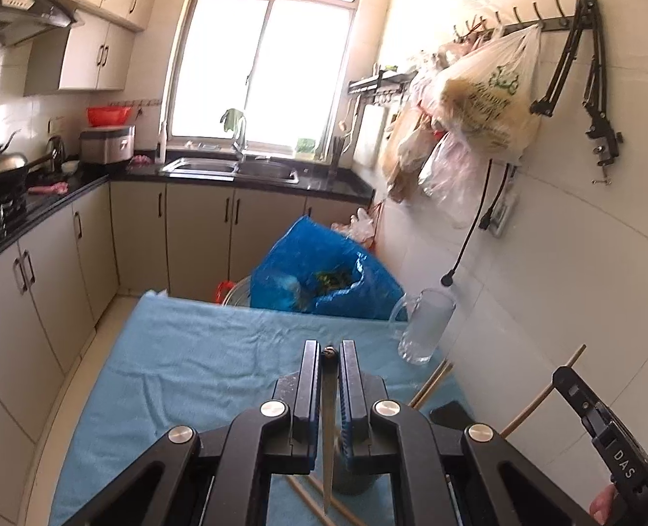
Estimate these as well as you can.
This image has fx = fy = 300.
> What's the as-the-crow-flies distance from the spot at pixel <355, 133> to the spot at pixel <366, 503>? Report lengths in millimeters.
That's roughly 1829 mm.
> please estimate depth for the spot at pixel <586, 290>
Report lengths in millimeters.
Roughly 387 mm from the viewpoint.
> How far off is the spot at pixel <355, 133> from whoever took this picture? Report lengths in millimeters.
Around 1738 mm.
